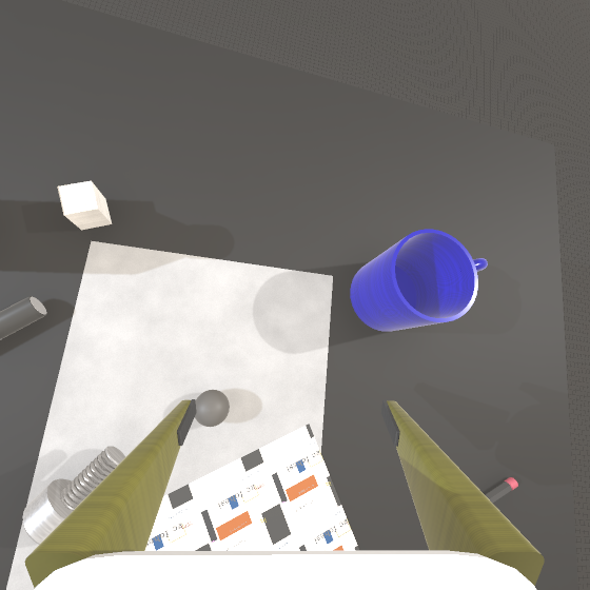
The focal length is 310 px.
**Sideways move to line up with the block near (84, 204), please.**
Left 16.1 cm

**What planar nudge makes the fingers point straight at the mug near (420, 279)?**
Right 12.8 cm / up 0.7 cm

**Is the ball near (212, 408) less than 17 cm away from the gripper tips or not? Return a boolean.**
True

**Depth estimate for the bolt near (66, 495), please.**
Around 21.4 cm

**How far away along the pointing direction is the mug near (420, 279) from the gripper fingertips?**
Around 17.9 cm

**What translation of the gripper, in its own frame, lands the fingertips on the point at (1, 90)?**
Left 26.0 cm / up 17.5 cm / forward 21.5 cm

